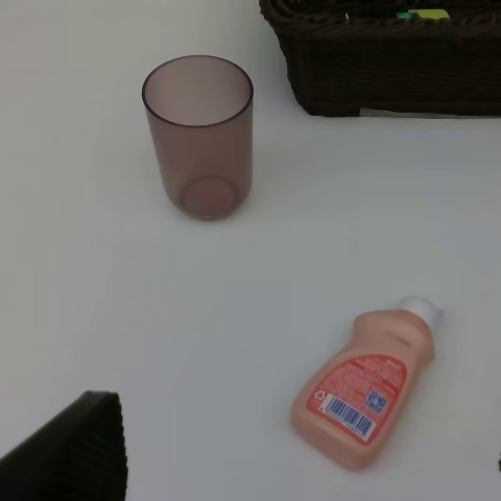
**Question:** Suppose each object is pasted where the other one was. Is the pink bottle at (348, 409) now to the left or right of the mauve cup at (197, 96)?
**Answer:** left

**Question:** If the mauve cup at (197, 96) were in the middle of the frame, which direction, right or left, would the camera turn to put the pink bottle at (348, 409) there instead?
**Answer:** right

